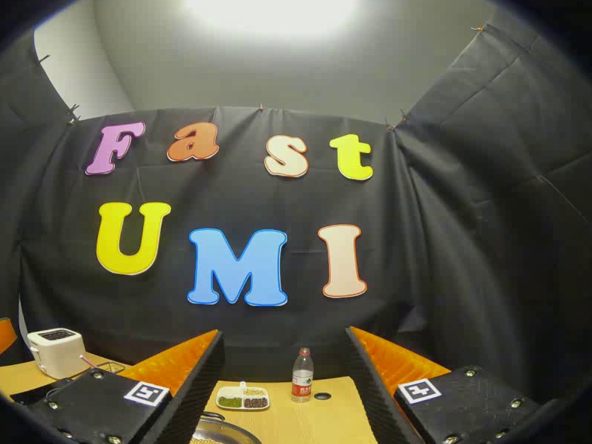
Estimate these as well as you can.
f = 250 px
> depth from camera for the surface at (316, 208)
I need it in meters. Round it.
0.90 m.
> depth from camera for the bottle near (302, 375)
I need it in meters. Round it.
0.56 m.
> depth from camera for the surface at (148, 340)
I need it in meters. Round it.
0.67 m.
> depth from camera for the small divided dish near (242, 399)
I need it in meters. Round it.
0.52 m.
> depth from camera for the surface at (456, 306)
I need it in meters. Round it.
0.60 m.
